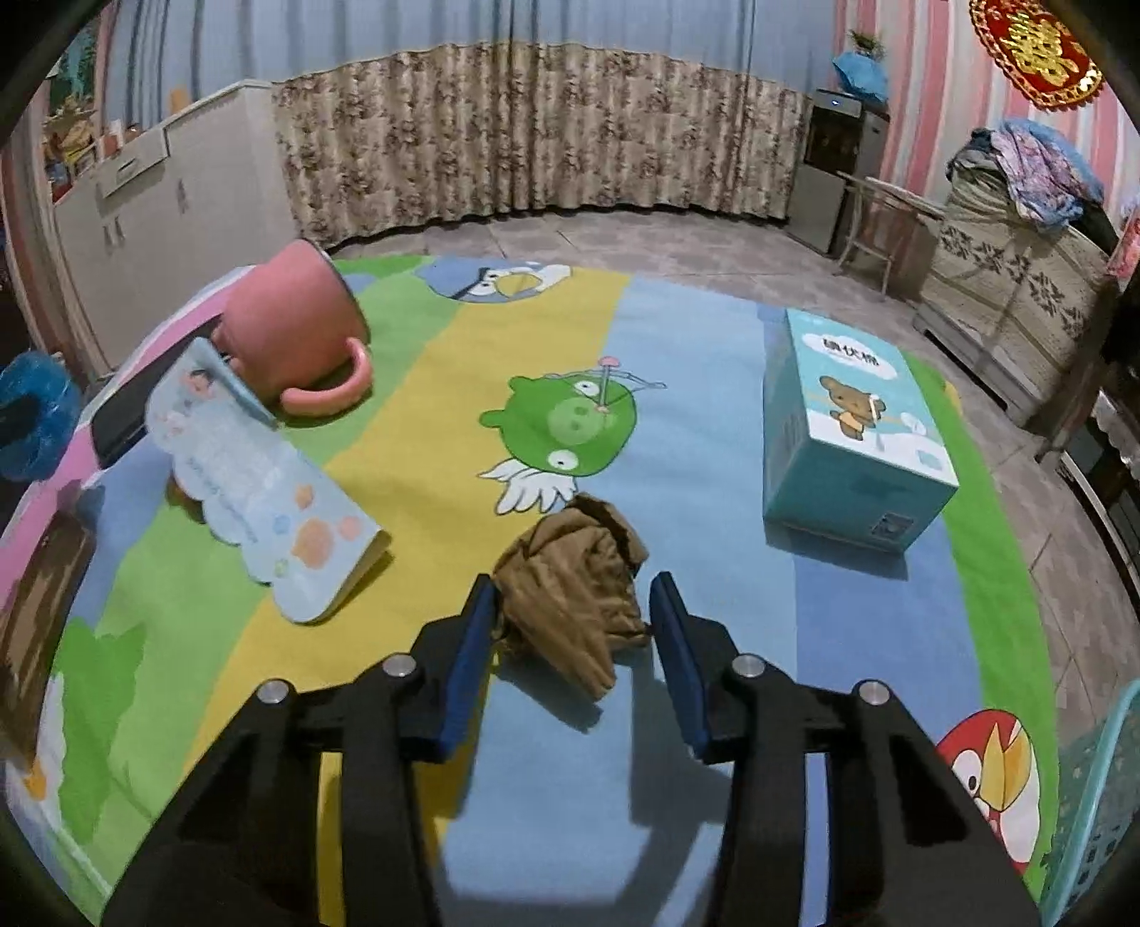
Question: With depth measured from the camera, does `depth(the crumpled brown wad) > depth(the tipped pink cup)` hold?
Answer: no

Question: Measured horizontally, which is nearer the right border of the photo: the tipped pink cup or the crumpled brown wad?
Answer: the crumpled brown wad

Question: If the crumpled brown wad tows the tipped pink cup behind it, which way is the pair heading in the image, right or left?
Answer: right

